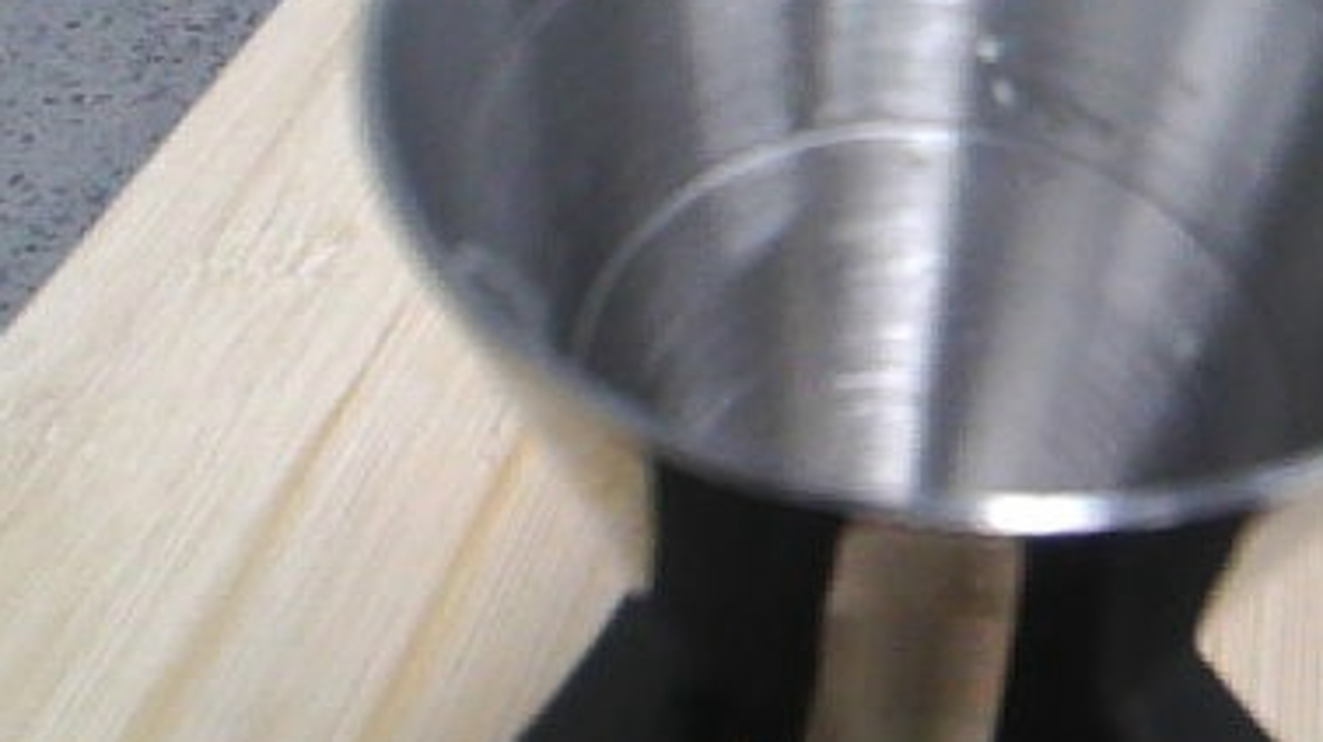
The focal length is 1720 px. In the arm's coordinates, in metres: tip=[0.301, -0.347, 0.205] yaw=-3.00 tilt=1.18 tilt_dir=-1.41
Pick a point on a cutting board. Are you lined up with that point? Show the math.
Cutting board: pixel (229, 572)
Spot straight below the gripper: (888, 650)
Error right in the picture ≈ -0.076 m
Error up in the picture ≈ 0.052 m
Picture right, in the arm's axes = (cos(yaw), sin(yaw)) = (cos(-3.00), sin(-3.00)) = (-0.990, -0.141)
Picture up, in the arm's axes = (-sin(yaw), cos(yaw)) = (0.141, -0.990)
Move = error right × picture right + error up × picture up = -0.076 × (-0.990, -0.141) + 0.052 × (0.141, -0.990) = (0.083, -0.041) m
New position = tip + move = (0.301, -0.347) + (0.083, -0.041) = (0.384, -0.388) m
Length of the move = √(0.083² + (-0.041)²) = 0.093 m
Lined up (within 0.02 m)? 0.093 ≥ 0.02, so no
